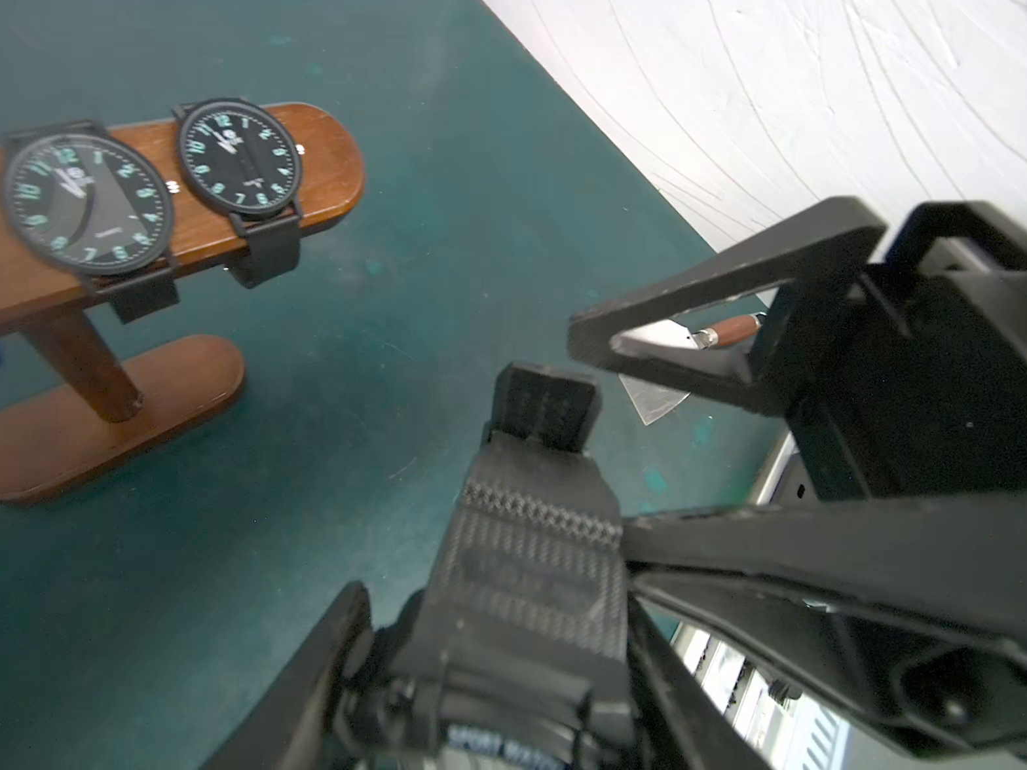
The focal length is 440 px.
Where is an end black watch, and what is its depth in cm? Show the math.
Position in the image: (86, 201)
Edge pixels: (54, 265), (140, 154)
Size in the image = sqrt((140 - 54)^2 + (265 - 154)^2) = 140 px
True size: about 3.9 cm
Distance from the camera = focal length * true size / size in the image = 440 * 3.9 / 140 = 12.3 cm
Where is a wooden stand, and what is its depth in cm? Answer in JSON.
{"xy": [78, 430], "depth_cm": 22.1}
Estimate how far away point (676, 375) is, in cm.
13.6
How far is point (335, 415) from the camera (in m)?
0.285
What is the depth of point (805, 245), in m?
0.110
